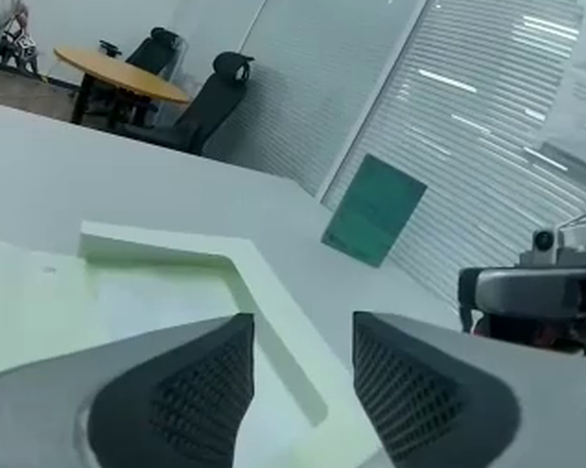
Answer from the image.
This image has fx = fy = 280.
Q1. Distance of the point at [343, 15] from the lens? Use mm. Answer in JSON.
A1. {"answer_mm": 964}

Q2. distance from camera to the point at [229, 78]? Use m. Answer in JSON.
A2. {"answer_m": 1.319}

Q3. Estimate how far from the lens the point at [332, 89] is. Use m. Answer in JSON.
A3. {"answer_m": 1.010}

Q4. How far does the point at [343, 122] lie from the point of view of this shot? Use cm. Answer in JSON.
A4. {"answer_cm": 97.4}

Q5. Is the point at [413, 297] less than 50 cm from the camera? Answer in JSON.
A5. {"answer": false}

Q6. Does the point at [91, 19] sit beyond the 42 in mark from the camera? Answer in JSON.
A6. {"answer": true}

